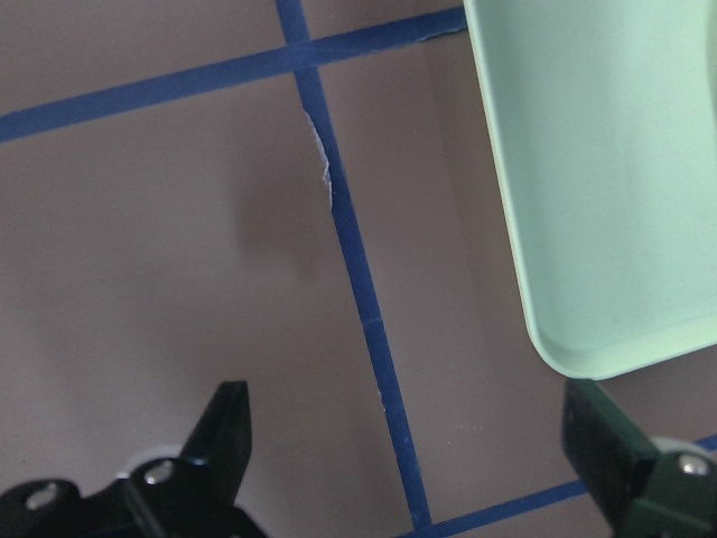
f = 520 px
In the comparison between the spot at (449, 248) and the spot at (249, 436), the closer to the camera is the spot at (249, 436).
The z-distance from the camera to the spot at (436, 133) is 9in.
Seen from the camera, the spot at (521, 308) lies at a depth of 10in.
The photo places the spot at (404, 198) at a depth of 9in.
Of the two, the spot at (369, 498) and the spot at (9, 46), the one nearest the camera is the spot at (9, 46).
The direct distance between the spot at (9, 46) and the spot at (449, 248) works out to 8in.
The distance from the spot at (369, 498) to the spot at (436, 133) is 7in.
